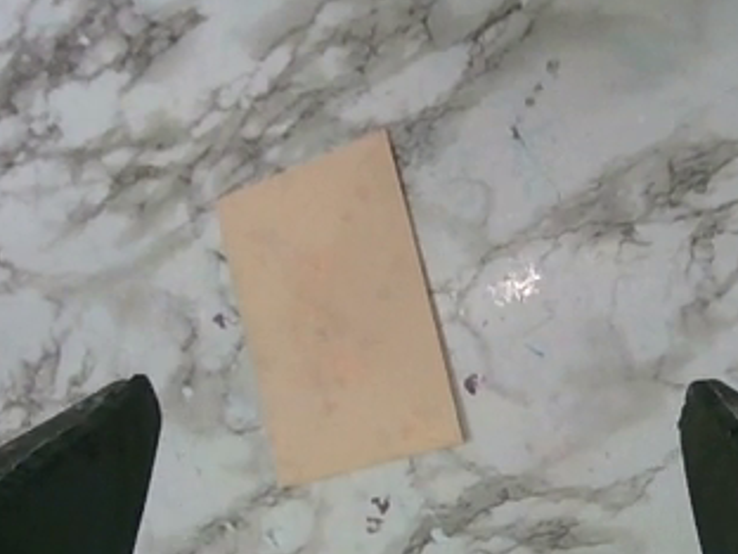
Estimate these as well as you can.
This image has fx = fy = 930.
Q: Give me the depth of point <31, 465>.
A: 0.113 m
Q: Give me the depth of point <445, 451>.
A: 0.454 m
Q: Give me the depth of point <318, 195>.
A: 0.492 m
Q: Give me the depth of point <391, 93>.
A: 0.475 m
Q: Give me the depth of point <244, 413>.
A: 0.511 m
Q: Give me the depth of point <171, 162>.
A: 0.542 m
